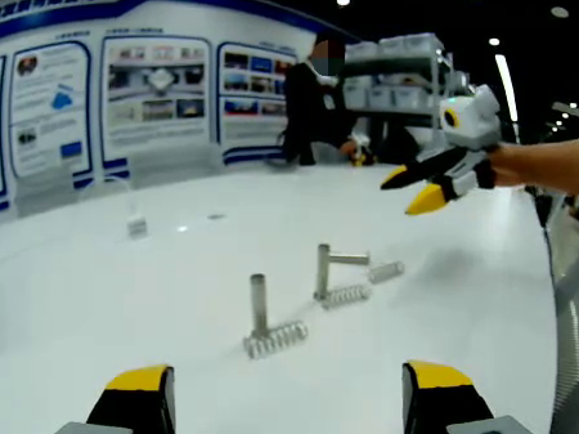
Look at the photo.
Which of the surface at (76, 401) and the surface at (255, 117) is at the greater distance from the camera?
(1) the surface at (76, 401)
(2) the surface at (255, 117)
(2) the surface at (255, 117)
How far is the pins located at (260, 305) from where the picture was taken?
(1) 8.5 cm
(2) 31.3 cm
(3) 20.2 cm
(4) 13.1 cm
(3) 20.2 cm
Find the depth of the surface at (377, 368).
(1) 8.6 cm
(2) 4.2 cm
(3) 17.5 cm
(3) 17.5 cm
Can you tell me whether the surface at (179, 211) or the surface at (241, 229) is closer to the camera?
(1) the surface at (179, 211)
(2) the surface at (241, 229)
(2) the surface at (241, 229)
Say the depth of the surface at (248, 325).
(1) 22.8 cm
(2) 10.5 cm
(1) 22.8 cm
